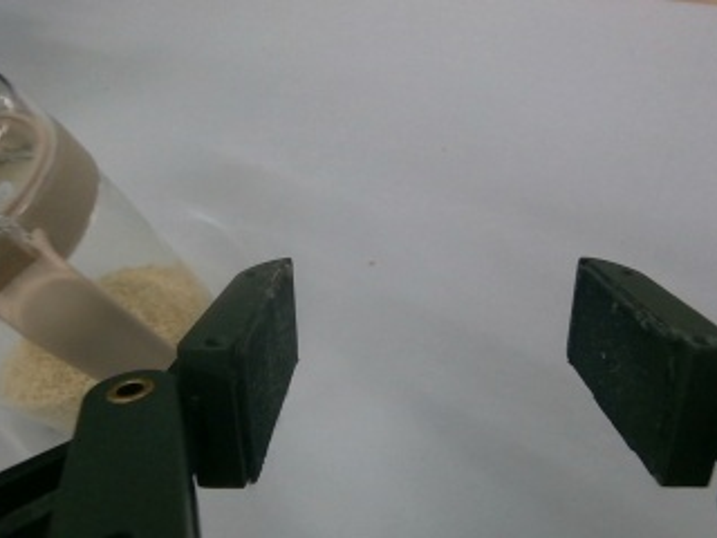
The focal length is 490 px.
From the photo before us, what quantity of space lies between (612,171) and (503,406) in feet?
0.385

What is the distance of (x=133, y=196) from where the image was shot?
0.274 meters

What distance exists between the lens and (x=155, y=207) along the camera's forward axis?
0.866ft

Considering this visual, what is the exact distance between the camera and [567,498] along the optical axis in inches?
5.49

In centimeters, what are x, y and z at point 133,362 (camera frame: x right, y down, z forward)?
(-5.9, 2.4, 13.2)

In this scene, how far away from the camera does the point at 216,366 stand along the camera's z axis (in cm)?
6.9

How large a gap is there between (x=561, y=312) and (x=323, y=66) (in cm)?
21.5

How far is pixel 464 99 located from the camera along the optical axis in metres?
0.255

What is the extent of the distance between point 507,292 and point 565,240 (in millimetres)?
34

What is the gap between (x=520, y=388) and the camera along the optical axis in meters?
0.161

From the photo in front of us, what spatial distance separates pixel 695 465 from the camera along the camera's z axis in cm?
6.7

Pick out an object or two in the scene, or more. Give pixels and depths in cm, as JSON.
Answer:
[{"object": "jar", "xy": [23, 292], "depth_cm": 11.4}]

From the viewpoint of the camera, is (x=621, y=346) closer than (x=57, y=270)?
Yes

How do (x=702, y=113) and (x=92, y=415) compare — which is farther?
(x=702, y=113)

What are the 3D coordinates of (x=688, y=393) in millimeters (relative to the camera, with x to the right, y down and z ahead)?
(47, 18, 65)

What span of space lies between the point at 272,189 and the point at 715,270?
19.6cm

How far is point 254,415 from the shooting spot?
74mm
